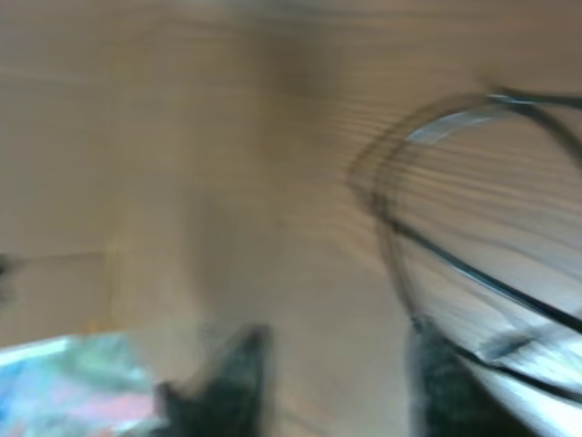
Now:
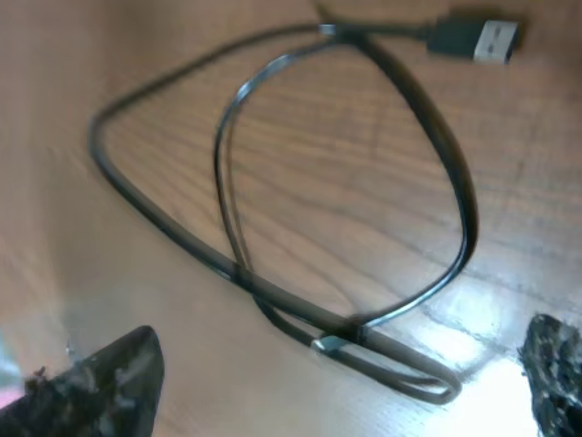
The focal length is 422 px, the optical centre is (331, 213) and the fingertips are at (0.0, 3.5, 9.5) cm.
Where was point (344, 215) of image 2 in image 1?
[500, 246]
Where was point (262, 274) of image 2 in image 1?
[418, 294]
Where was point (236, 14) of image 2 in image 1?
[403, 86]
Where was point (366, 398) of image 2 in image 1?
[523, 405]
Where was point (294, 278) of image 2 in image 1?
[451, 298]
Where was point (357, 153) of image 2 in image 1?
[519, 197]
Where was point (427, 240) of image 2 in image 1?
out of view
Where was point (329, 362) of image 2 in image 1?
[484, 373]
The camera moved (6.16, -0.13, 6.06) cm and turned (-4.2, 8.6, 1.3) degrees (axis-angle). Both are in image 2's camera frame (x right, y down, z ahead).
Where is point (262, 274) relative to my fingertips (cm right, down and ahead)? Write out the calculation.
Match in image 1: (418, 294)
Lens distortion: small
Corrected for the turn = (418, 294) rotated by (4.2, -8.6, -1.3) degrees = (354, 260)
Parallax in x = 354 - 262 = 92 px
Pixels from centre = 354 - 331 = 23 px
Depth = (focal length × move right - pixels from centre × move ahead) / parallax = (422 × 6.16 - 23 × 6.06) / 92 = (2599.52 - 139.38) / 92 = 2460.14 / 92 = 26.7 cm
Right of the camera = (x - centre x) × depth / focal length = (262 - 331) × 26.7 / 422 = -4.4 cm
Down from the camera = (y - centre y) × depth / focal length = (274 - 213) × 26.7 / 422 = 3.9 cm
Offset = (right, down, depth) - fingertips = (-4.4, 3.9, 26.7) - (0.0, 3.5, 9.5) = (-4.4, 0.4, 17.2) cm
Between the fingers? no
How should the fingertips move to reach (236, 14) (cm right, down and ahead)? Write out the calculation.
Match in image 1: (403, 86)
Lens distortion: small
Corrected for the turn = (403, 86) rotated by (4.2, -8.6, -1.3) degrees = (337, 53)
Parallax in x = 337 - 236 = 101 px
Pixels from centre = 337 - 331 = 6 px
Depth = (focal length × move right - pixels from centre × move ahead) / parallax = (422 × 6.16 - 6 × 6.06) / 101 = (2599.52 - 36.36) / 101 = 2563.16 / 101 = 25.4 cm
Right of the camera = (x - centre x) × depth / focal length = (236 - 331) × 25.4 / 422 = -5.7 cm
Down from the camera = (y - centre y) × depth / focal length = (14 - 213) × 25.4 / 422 = -12.0 cm
Offset = (right, down, depth) - fingertips = (-5.7, -12.0, 25.4) - (0.0, 3.5, 9.5) = (-5.7, -15.5, 15.9) cm
Between the fingers? no
